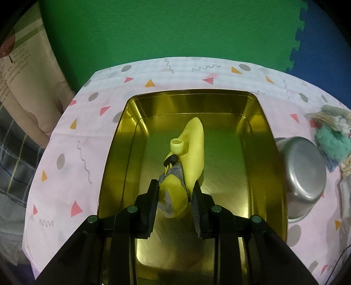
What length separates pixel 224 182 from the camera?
14.9cm

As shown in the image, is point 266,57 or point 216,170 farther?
point 266,57

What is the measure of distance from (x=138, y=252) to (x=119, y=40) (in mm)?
472

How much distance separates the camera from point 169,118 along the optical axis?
20.2 centimetres

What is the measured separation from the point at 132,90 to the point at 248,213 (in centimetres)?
29.2

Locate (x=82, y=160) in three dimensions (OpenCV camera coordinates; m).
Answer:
(-0.155, 0.018, 0.189)

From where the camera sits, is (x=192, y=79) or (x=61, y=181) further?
(x=192, y=79)

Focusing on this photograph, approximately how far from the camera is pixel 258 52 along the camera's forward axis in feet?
0.77

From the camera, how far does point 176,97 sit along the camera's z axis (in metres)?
0.17

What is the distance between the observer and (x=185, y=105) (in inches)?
7.26

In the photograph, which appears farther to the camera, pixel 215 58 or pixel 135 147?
pixel 215 58

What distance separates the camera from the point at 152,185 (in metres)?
0.10

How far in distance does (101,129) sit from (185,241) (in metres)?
0.21

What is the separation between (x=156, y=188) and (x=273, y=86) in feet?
1.02

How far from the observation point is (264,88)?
0.22 metres

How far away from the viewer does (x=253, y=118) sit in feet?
0.52

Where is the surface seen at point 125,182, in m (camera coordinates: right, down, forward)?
(-0.062, 0.043, 0.159)
